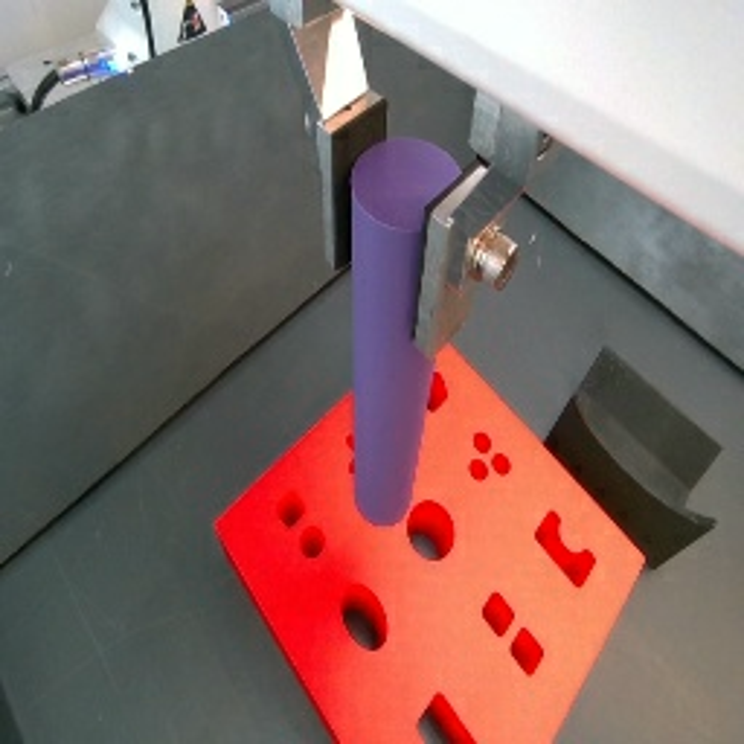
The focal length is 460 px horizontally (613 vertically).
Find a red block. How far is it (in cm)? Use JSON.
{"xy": [524, 608], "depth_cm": 32.0}
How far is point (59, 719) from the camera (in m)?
0.312
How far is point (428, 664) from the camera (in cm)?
29.9
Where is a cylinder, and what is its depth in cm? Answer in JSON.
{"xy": [393, 184], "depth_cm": 13.7}
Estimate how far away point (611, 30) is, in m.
0.062
